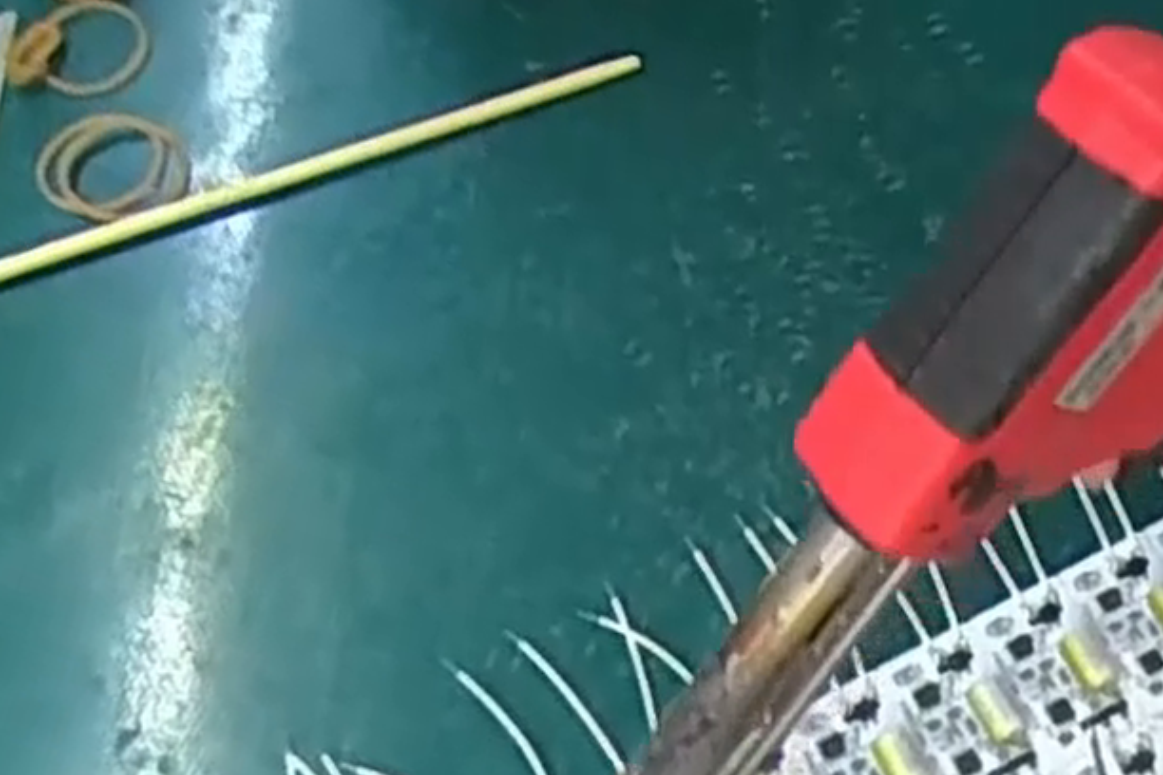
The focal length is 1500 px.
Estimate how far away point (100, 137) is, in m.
0.372
